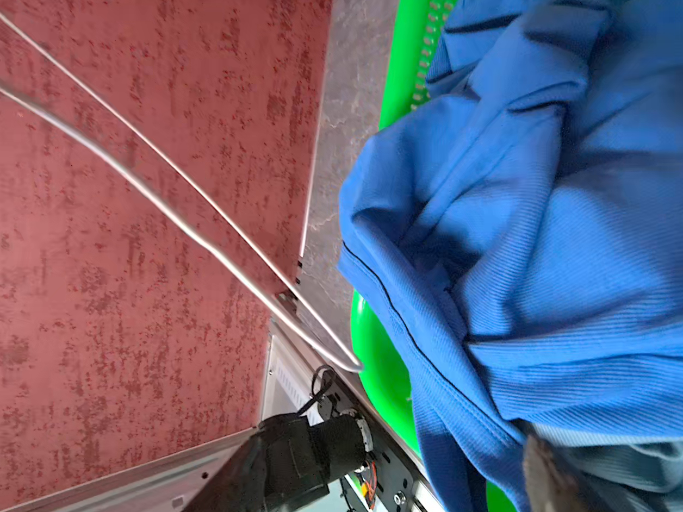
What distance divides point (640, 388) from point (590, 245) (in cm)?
5.6

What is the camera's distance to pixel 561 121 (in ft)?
0.576

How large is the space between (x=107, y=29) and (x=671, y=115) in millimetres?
566

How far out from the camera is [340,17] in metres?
0.499

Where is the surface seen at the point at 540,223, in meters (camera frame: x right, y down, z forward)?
(0.099, -0.015, 0.169)

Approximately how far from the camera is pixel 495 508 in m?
0.207

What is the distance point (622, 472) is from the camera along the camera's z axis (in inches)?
6.27

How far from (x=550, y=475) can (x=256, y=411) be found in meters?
0.788

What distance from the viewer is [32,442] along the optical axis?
591 millimetres

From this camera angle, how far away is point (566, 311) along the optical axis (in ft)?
0.496

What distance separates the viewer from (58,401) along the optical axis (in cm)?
59.0

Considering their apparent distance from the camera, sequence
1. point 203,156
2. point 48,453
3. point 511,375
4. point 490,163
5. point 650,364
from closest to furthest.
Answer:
point 650,364, point 511,375, point 490,163, point 203,156, point 48,453

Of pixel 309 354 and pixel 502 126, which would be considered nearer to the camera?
pixel 502 126

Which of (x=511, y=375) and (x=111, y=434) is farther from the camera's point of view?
(x=111, y=434)

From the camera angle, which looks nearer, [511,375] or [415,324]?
[511,375]

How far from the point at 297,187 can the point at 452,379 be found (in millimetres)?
523

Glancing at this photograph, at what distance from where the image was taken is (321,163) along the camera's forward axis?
550 mm

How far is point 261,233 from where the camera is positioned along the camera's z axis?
660mm

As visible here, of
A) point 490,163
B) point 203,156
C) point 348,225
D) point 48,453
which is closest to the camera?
point 490,163

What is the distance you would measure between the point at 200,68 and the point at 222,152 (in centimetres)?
10.8

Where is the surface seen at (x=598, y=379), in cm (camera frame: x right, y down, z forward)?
(10.6, 4.7, 13.7)

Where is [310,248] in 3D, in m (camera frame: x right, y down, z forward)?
(-0.044, -0.011, 0.585)

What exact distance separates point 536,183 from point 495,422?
0.371 feet
